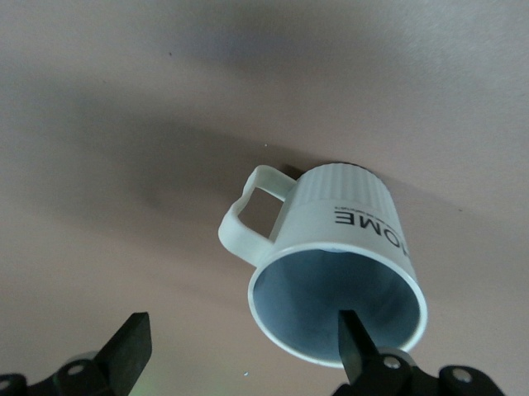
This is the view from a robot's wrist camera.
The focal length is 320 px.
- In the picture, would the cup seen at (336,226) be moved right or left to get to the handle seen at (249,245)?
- Left.
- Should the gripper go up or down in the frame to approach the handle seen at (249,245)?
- Up.
